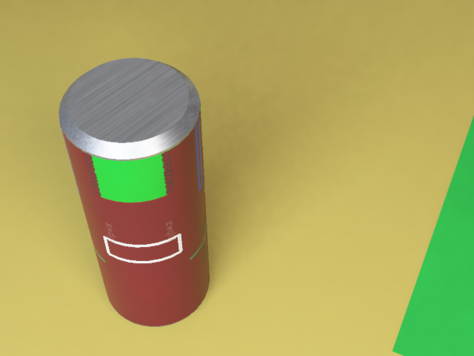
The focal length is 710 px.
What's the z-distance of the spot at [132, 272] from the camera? 30.9 cm
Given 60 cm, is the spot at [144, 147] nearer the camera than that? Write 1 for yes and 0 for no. 1
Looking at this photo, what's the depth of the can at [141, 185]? 26.2 cm
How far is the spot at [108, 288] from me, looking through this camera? 33.8 cm
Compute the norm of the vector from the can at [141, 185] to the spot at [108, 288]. 9.4 cm
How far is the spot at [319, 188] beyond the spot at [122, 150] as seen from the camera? 15.8 cm
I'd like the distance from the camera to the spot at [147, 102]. 26.2 cm
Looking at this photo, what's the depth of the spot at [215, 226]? 39.1 cm
